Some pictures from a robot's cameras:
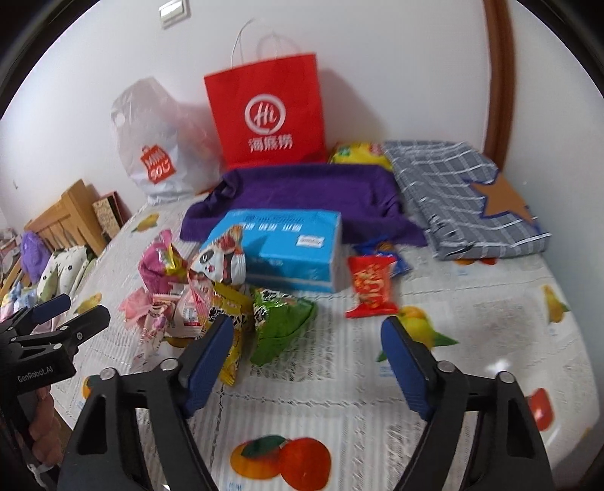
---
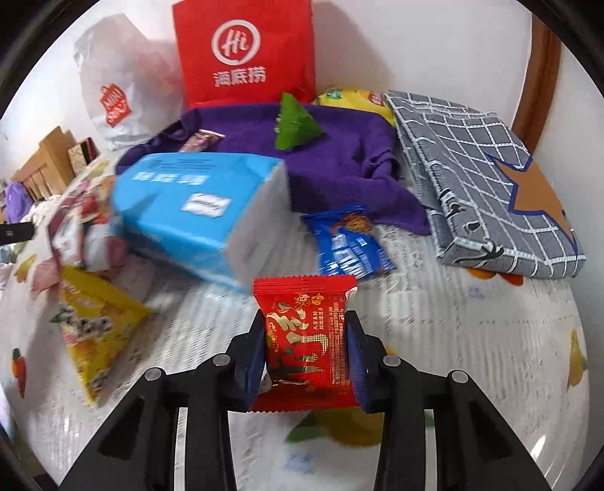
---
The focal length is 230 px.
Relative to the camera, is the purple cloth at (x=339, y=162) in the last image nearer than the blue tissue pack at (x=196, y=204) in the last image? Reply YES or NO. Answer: NO
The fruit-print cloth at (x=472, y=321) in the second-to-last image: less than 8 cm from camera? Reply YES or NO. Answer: NO
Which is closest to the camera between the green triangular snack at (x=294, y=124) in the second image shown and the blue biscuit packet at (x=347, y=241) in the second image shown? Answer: The blue biscuit packet, by the look of it.
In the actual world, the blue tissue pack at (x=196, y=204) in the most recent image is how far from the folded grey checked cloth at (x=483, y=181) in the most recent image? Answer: roughly 29.0 cm
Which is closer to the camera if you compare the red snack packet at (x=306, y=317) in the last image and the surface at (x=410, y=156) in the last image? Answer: The red snack packet at (x=306, y=317) in the last image, I think.
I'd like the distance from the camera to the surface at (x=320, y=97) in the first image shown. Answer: It's about 35.8 cm away.
